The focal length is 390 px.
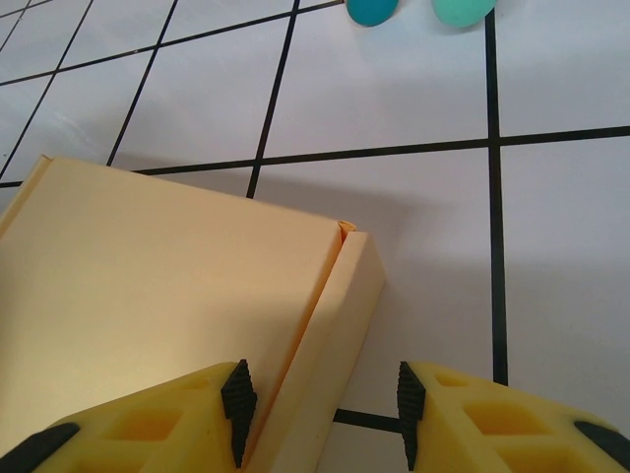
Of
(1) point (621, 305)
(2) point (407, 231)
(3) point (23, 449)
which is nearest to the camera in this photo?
(3) point (23, 449)

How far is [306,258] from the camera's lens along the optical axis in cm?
10.7

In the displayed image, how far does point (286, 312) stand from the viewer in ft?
0.334

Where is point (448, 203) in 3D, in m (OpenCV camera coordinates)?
(0.048, -0.013, 0.139)

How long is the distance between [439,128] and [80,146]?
0.698 feet

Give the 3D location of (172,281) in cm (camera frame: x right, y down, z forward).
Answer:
(-4.3, 1.2, 11.7)

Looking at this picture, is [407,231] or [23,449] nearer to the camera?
[23,449]

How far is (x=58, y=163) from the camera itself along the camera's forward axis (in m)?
0.162

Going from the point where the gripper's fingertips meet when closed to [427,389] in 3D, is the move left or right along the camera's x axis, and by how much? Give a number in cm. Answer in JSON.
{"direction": "right", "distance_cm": 2.0}

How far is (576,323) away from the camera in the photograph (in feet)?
0.364

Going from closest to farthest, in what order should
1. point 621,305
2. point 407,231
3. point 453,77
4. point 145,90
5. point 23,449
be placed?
point 23,449 < point 621,305 < point 407,231 < point 453,77 < point 145,90

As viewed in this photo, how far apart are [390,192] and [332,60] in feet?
0.273

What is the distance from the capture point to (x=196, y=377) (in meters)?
0.081

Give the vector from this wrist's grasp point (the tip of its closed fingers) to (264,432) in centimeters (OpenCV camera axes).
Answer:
(-1.4, 1.1, -0.1)

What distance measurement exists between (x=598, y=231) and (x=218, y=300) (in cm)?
11.7

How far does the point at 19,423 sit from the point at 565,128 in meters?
0.204

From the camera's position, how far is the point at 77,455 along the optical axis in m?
0.056

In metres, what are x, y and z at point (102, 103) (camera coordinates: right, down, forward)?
(-0.137, -0.088, 0.250)

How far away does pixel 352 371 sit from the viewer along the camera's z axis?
0.127 meters

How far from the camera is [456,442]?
0.060 meters

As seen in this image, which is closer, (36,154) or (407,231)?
(407,231)

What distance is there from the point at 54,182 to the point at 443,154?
0.515 feet

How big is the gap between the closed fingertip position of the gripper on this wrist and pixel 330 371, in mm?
15

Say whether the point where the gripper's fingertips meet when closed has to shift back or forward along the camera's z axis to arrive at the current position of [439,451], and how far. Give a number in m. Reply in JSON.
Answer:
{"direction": "back", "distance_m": 0.025}

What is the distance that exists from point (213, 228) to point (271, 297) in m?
0.031

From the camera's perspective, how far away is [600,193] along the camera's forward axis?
123 millimetres

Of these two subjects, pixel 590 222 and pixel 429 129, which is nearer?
pixel 590 222
